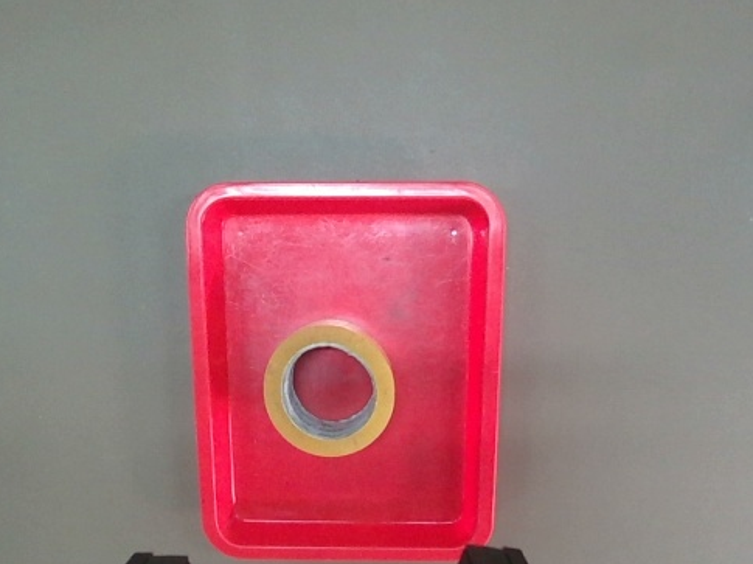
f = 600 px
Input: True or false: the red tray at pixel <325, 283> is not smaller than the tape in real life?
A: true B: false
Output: A
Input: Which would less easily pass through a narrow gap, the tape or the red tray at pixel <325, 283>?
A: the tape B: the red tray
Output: B
